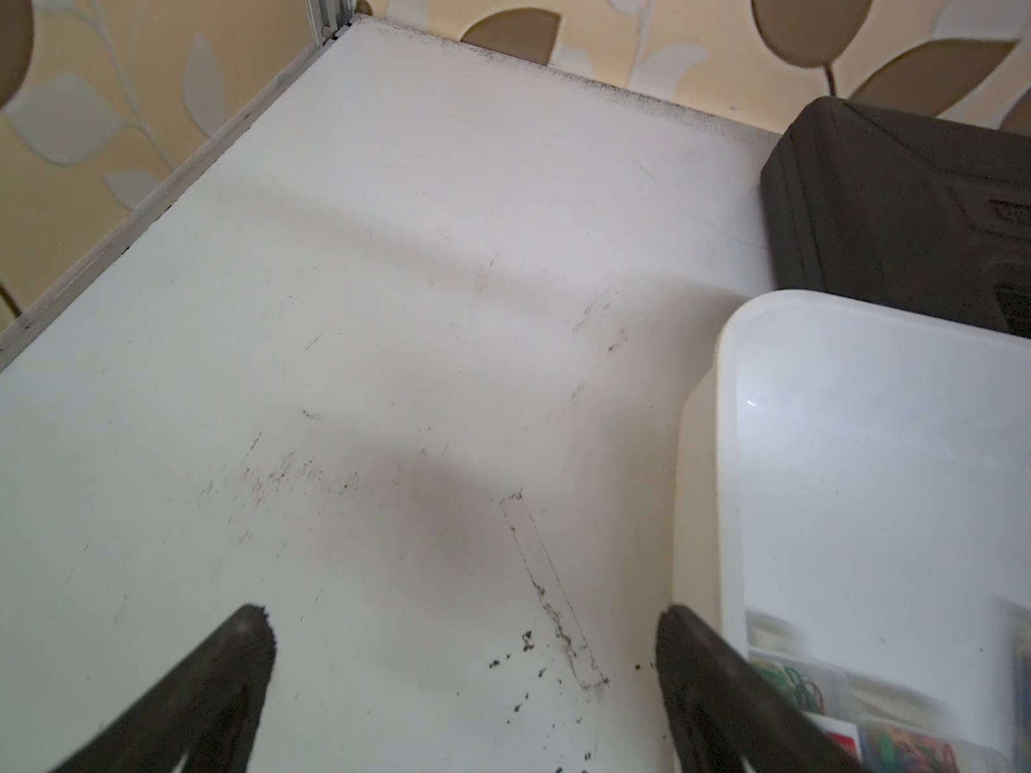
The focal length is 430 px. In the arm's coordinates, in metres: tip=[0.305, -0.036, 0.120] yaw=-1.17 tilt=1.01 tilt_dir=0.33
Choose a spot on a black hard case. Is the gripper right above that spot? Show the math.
Black hard case: pixel (921, 200)
Where the gripper would land: (440, 645)
Error right in the image ≈ 0.269 m
Error up in the image ≈ 0.206 m
Image right, in the arm's axes = (cos(yaw), sin(yaw)) = (cos(-1.17), sin(-1.17)) = (0.390, -0.921)
Image up, in the arm's axes = (-sin(yaw), cos(yaw)) = (0.921, 0.390)
Move = error right * image right + error up * image up = 0.269 * (0.390, -0.921) + 0.206 * (0.921, 0.390) = (0.295, -0.167) m
New position = tip + move = (0.305, -0.036) + (0.295, -0.167) = (0.600, -0.203) m
Distance to move = sqrt(0.295^2 + (-0.167)^2) = 0.339 m
Lined up (within 0.02 m)? 0.339 >= 0.02, so no
